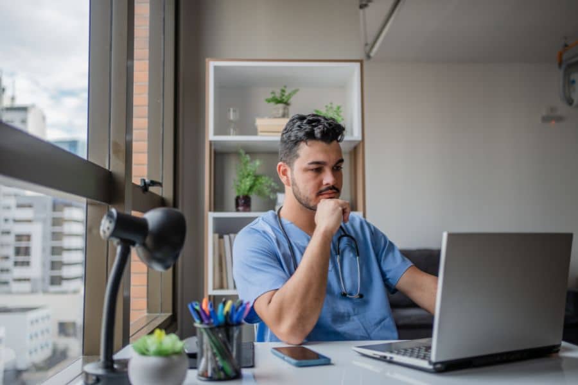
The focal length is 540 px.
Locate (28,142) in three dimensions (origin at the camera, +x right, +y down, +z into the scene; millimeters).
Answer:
(-592, -115, 1228)

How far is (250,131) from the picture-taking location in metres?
3.62

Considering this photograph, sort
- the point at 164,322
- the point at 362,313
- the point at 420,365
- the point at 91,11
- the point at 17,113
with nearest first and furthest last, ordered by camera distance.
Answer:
the point at 420,365 < the point at 17,113 < the point at 362,313 < the point at 91,11 < the point at 164,322

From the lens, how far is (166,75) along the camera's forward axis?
130 inches

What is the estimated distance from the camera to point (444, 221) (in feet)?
13.2

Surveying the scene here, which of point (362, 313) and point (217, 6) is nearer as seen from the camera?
point (362, 313)

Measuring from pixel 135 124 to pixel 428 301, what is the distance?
69.0 inches

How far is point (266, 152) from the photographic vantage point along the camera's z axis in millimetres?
3561

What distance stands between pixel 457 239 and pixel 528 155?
138 inches

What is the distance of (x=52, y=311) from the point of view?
153cm

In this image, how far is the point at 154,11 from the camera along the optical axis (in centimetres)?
304

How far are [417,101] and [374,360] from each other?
316cm

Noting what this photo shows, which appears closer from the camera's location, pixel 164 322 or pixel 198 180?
pixel 164 322

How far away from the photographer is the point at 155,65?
3.03 meters

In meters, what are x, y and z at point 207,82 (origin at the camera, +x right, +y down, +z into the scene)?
(-0.48, -0.65, 3.17)

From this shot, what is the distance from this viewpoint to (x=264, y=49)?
147 inches

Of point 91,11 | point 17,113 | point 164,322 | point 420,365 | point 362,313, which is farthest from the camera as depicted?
point 164,322

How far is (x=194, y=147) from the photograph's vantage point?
3650mm

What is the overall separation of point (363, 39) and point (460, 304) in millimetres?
3180

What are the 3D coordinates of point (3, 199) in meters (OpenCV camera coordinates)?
(-0.65, 0.02, 1.23)

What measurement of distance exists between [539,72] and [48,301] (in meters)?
3.90

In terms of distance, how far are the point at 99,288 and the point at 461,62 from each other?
3.24 metres

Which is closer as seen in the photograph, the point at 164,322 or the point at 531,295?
the point at 531,295
